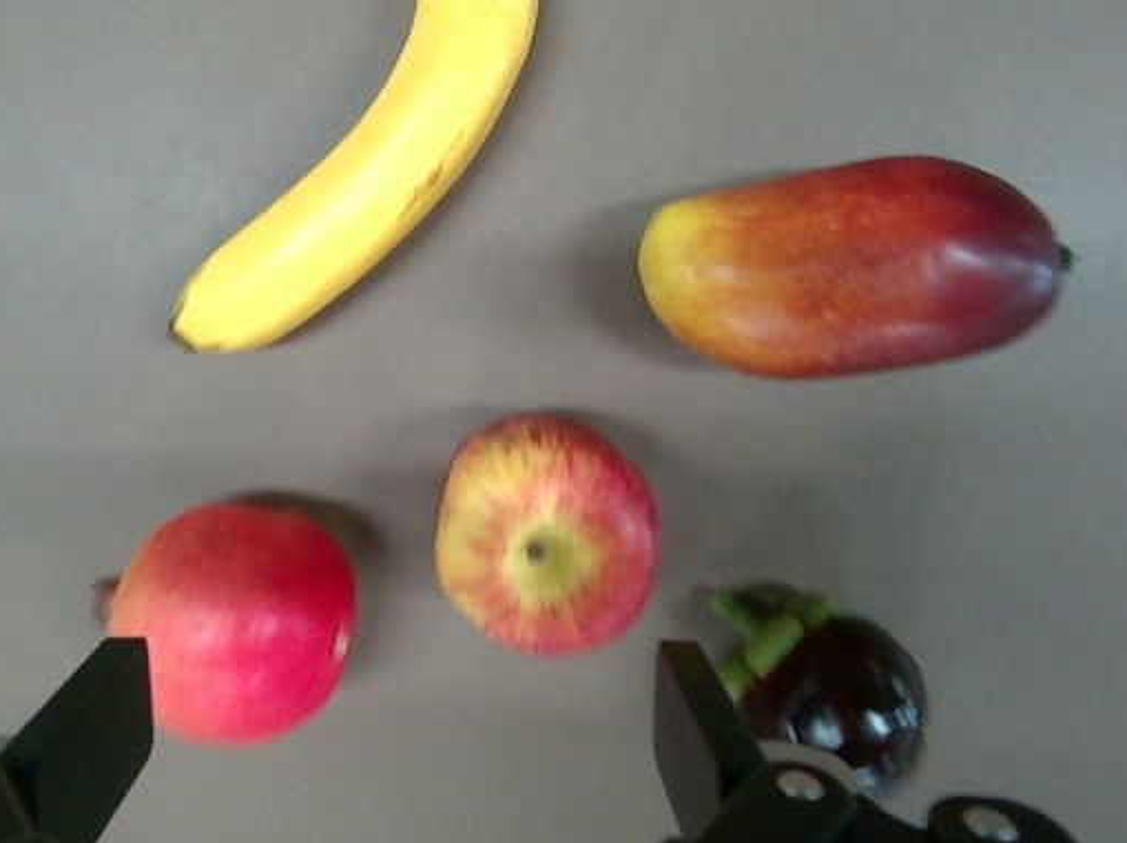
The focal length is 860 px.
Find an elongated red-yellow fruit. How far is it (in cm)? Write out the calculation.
Position in the image: (908, 259)
Edges: (654, 309), (1053, 230)
Size in pixels = √((1053 - 654)² + (309 - 230)²) = 407 px
Real size ≈ 11.5 cm
Distance = focal length · real size / size in pixels = 860 · 11.5 / 407 = 24.3 cm
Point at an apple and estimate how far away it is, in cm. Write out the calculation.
Position in the image: (550, 529)
Edges: (548, 414), (548, 653)
Size in pixels = 653 - 414 = 239 px
Real size ≈ 7.1 cm
Distance = focal length · real size / size in pixels = 860 · 7.1 / 239 = 25.5 cm
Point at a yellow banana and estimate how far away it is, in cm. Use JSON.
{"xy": [368, 193], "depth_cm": 26.5}
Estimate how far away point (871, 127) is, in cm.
28.6
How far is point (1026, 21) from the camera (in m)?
0.278
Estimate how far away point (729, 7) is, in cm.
28.4
